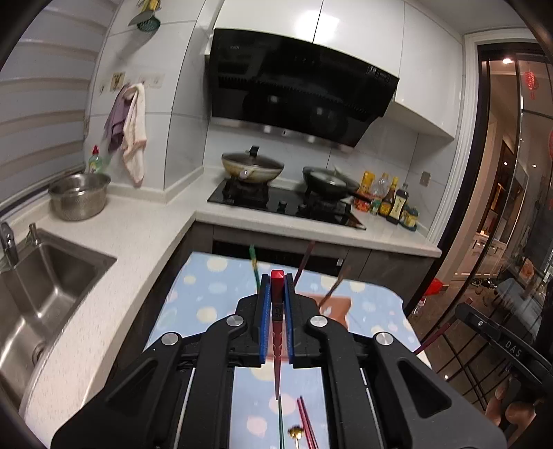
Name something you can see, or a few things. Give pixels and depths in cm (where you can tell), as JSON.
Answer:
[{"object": "green chopstick", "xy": [281, 424]}, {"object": "red chopstick", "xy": [277, 349]}, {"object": "worktop", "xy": [214, 297], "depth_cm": 48.6}, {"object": "gold-headed spoon", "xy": [296, 432]}]

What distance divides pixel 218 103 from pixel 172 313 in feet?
3.484

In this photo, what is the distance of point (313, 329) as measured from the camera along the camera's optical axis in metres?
0.070

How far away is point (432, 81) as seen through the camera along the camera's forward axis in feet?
2.408

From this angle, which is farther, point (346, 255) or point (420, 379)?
point (346, 255)

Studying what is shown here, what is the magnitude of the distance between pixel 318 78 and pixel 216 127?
0.688m

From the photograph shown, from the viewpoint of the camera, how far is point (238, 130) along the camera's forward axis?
1199 mm

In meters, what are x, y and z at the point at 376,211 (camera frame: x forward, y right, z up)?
(1.275, 0.645, 0.080)

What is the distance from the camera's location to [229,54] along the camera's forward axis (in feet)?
2.316

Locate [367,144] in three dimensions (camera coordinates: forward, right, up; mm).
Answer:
(1275, 611, 541)

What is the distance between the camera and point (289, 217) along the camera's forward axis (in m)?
0.917

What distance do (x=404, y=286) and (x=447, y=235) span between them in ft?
1.344

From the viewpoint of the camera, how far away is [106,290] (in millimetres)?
325

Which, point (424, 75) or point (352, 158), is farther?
point (352, 158)

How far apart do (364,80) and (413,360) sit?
1.074m

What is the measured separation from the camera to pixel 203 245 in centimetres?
85.6

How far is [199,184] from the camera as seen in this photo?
1.065m

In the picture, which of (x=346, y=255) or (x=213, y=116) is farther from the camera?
(x=213, y=116)
